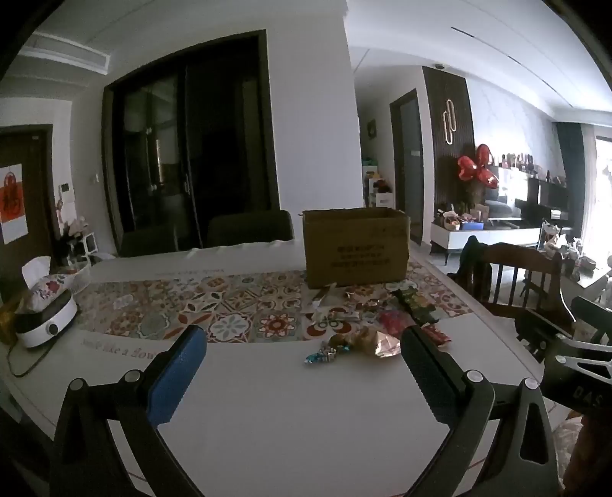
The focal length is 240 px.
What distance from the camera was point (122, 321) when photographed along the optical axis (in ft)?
1.386

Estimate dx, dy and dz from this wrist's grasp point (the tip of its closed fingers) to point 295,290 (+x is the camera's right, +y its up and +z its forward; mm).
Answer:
(-19, -35, 401)

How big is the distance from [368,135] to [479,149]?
101.95 inches

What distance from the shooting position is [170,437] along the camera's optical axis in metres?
0.188

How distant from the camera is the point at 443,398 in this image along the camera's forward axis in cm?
6.1

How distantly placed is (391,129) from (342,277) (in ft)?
11.930

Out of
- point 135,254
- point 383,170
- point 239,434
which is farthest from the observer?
point 383,170

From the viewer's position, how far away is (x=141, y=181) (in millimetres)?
1592

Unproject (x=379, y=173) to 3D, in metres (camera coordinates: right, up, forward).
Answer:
(1.405, 1.610, 4.005)

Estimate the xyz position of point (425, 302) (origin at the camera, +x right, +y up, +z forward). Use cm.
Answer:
(22.7, -7.9, 39.2)

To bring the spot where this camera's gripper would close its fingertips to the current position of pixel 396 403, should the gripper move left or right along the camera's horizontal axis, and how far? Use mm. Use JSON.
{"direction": "right", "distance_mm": 114}

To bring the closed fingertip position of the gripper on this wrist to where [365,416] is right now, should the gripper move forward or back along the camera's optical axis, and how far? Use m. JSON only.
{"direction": "forward", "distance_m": 0.093}

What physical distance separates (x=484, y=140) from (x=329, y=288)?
314.5cm

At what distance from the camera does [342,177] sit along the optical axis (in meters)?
1.561

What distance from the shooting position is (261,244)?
88.8 cm

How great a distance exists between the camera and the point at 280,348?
352mm

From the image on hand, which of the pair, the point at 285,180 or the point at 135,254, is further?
the point at 285,180

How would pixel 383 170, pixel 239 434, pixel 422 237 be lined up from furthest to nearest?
pixel 383 170, pixel 422 237, pixel 239 434

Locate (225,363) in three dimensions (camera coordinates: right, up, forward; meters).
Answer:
(-0.119, -0.159, 0.323)

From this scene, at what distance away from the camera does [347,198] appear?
161.9cm

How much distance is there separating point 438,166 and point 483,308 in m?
2.487

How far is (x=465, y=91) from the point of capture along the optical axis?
1810 mm

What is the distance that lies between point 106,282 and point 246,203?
4.100 feet

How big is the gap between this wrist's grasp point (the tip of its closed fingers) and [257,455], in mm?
187

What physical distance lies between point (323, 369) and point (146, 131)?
2152 millimetres

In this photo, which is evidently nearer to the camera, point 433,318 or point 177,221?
point 433,318

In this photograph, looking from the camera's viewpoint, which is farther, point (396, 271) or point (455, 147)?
point (455, 147)
